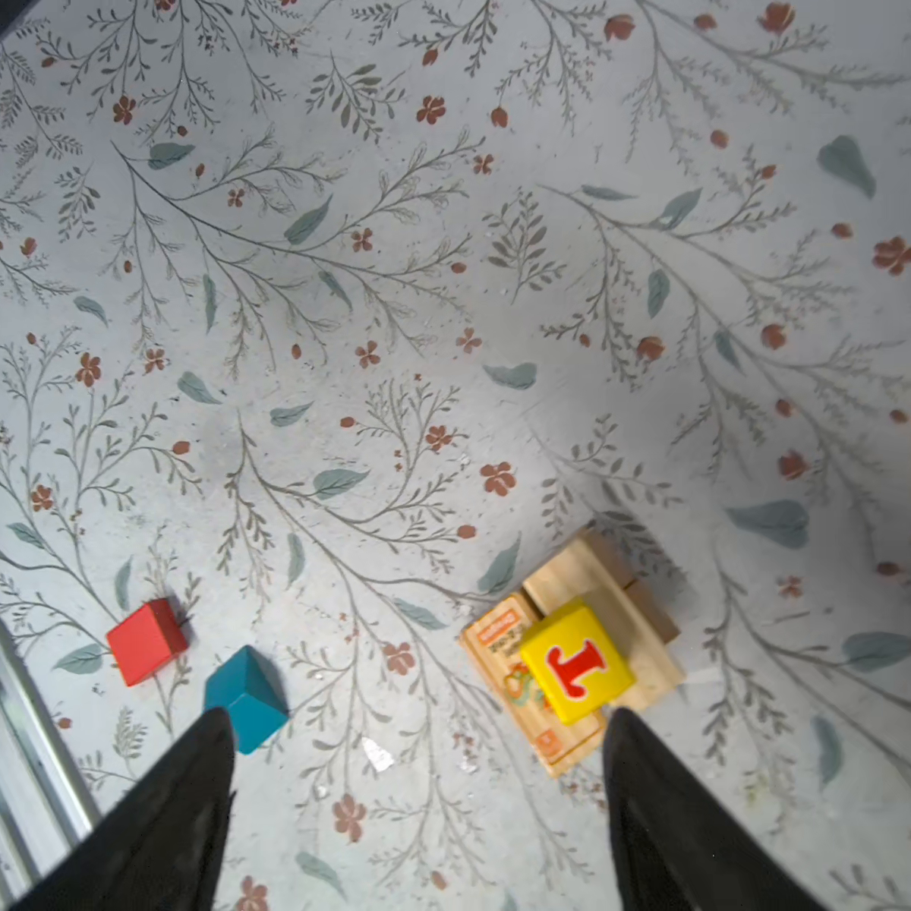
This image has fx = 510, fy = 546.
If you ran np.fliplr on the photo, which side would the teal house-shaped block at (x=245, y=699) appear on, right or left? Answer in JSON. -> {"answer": "right"}
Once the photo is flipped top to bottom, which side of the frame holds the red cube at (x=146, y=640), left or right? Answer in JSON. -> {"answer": "left"}
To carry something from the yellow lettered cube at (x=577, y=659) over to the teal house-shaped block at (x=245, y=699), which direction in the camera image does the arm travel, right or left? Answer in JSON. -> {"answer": "left"}
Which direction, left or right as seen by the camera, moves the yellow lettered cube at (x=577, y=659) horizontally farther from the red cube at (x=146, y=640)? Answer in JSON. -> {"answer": "right"}
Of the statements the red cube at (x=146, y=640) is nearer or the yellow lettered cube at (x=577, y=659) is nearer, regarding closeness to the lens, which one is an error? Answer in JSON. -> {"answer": "the red cube is nearer"}
